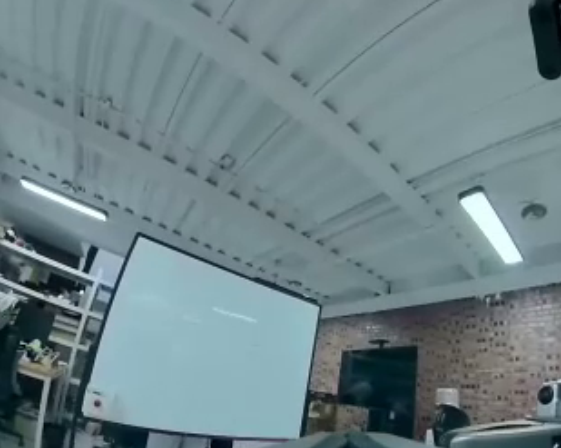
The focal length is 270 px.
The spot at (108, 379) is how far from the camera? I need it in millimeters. 1336 millimeters
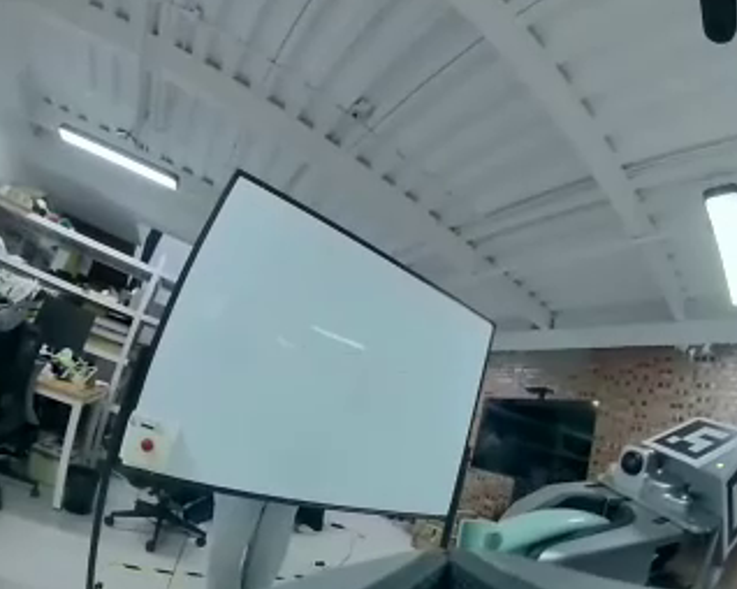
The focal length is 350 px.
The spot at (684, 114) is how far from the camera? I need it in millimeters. 1656 millimeters
